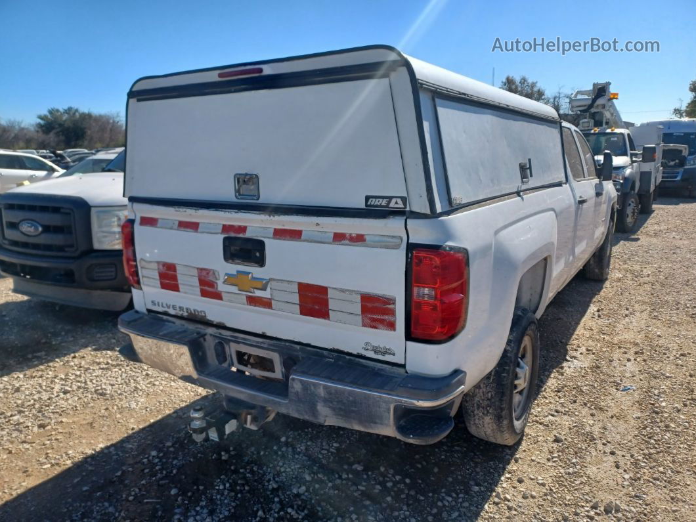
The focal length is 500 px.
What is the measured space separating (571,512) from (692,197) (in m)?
18.1

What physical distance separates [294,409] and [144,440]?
1.40 metres

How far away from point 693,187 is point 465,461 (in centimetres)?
1760

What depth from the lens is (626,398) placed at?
374 cm

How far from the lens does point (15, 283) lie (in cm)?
520

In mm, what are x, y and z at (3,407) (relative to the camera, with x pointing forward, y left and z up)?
(3635, 2511, -1068)

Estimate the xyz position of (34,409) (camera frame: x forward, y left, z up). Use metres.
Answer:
(3.61, 2.27, -1.08)

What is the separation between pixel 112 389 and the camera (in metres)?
3.91

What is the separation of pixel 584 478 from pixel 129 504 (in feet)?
8.35

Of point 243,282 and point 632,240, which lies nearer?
point 243,282

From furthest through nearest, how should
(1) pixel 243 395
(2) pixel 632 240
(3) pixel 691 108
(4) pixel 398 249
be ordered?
(3) pixel 691 108
(2) pixel 632 240
(1) pixel 243 395
(4) pixel 398 249

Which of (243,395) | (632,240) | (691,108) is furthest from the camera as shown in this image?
(691,108)

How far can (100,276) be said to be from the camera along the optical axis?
4.78m

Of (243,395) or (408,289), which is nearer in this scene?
(408,289)

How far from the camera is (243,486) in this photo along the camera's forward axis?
280 cm

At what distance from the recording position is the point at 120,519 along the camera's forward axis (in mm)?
2570

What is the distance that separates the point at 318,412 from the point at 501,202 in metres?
1.50

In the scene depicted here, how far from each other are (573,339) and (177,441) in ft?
12.2

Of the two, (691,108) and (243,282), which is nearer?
(243,282)

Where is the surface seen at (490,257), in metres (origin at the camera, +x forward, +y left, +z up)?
(2.42, -0.69, 0.02)

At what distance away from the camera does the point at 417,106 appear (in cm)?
213

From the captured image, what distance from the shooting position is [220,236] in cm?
270

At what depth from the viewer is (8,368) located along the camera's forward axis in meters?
4.21
